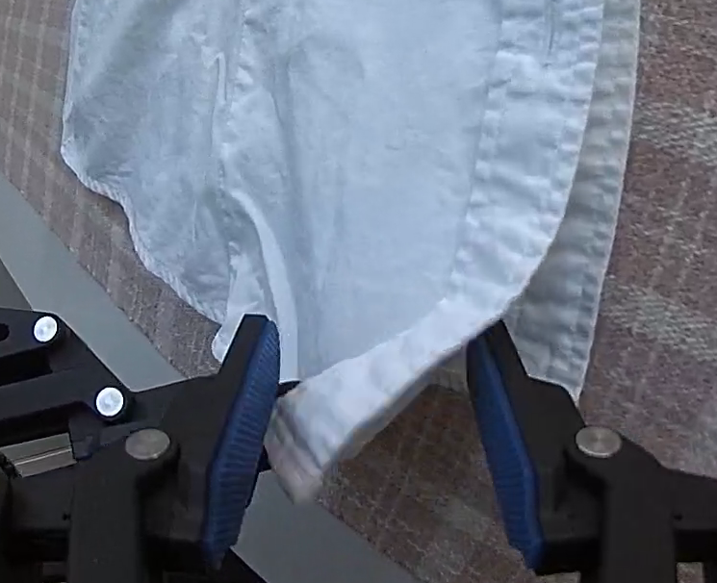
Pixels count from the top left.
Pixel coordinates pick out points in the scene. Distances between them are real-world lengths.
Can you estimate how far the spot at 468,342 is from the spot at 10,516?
about 89 mm
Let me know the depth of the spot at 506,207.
about 125 mm
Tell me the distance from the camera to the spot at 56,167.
about 307 mm
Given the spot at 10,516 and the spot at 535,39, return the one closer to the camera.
the spot at 10,516
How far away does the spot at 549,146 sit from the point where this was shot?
about 116 mm
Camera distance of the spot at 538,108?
about 117 mm
